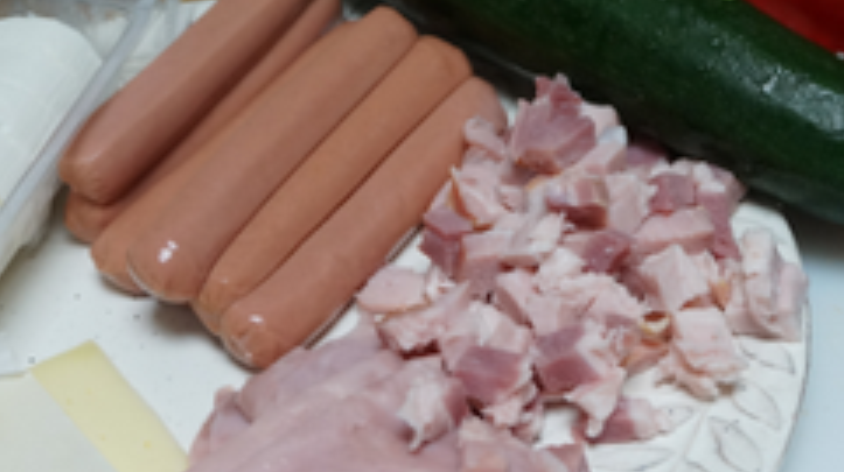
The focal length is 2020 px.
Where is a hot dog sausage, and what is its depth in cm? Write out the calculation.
Pixel: (264, 152)
Endpoints: (141, 288), (393, 12)
Span in pixels = sqrt((393 - 141)**2 + (288 - 12)**2) = 374 px
Real span ~ 10.2 cm
Distance from the camera = focal length * real span / span in pixels = 2020 * 10.2 / 374 = 55.1 cm
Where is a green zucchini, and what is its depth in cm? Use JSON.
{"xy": [618, 12], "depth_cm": 57.5}
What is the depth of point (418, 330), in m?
0.520
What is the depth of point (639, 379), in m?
0.529
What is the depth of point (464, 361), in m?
0.507
